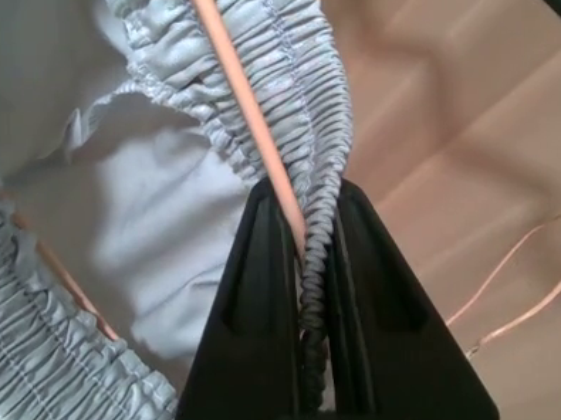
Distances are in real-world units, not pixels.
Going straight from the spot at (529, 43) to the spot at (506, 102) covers 2.5 inches.
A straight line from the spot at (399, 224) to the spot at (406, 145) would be 4.9 inches long.
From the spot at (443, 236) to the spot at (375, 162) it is 5.5 inches.
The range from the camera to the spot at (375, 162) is 24.6 inches.
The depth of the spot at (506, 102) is 20.0 inches.
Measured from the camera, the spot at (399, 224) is 26.0 inches away.
